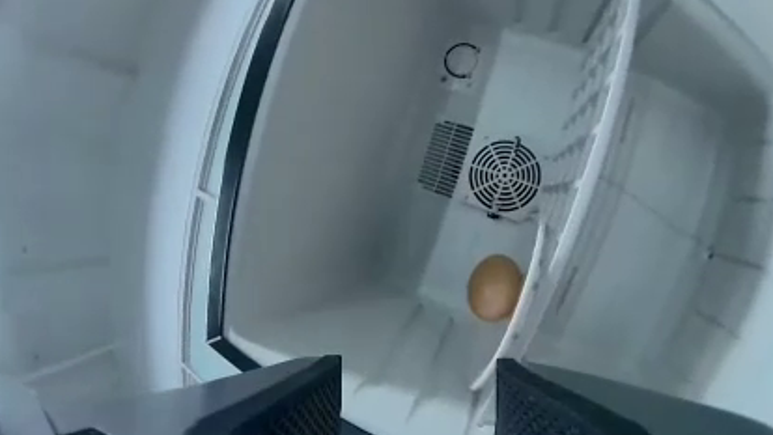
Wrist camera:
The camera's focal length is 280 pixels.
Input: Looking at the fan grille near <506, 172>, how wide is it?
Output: About 8.1 cm across.
